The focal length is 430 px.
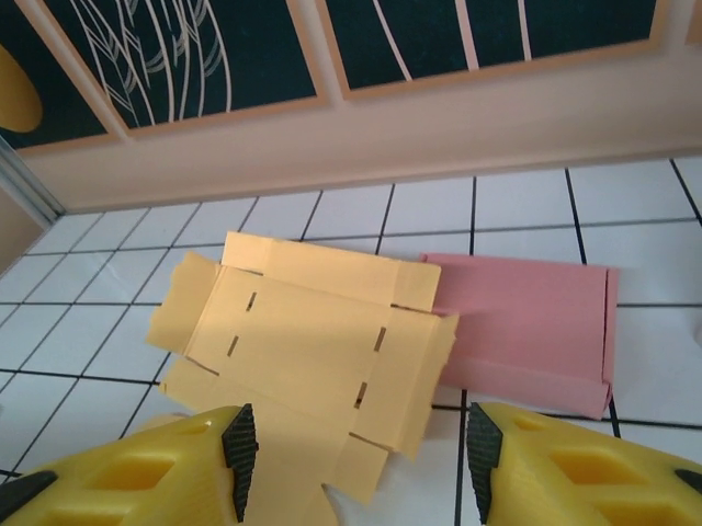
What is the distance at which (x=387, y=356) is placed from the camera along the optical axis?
33.0 cm

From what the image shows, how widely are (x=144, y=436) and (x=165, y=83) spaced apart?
0.60 m

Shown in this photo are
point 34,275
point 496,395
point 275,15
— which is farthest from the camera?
point 34,275

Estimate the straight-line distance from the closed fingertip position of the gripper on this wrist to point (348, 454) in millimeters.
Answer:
242

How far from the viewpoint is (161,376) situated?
1.408 ft

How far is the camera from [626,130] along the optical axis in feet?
1.55

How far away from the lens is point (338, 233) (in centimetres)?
51.3

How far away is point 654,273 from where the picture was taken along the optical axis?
0.36m

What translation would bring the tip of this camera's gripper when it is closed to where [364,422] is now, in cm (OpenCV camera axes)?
(0.8, 8.0, 22.5)

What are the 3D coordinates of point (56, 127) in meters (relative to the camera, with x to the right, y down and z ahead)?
(-0.459, -0.218, 0.669)

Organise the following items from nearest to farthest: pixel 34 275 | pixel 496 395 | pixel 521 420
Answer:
pixel 521 420
pixel 496 395
pixel 34 275

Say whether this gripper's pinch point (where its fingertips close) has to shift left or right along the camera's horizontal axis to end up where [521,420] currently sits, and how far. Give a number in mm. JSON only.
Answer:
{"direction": "right", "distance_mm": 29}

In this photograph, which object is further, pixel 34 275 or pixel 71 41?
pixel 34 275

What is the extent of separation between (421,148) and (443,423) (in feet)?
1.15

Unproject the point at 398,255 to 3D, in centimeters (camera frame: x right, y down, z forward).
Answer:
(5.1, -1.2, 46.0)

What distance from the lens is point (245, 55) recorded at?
517mm

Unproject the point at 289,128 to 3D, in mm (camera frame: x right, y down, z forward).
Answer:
(-82, -185, 575)

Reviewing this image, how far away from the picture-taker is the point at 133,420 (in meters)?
0.40

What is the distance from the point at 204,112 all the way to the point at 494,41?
1.233 feet

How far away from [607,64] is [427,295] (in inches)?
12.68

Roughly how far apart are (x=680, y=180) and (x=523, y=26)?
0.717 feet

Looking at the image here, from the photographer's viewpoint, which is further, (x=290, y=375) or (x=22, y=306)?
(x=22, y=306)

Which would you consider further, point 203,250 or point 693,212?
point 203,250

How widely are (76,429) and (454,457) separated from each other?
1.163ft

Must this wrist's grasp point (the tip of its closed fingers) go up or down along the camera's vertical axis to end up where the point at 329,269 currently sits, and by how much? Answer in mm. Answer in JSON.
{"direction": "up", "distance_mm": 33}

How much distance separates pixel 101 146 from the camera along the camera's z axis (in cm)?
67.5

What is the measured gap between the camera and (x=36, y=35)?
562 mm
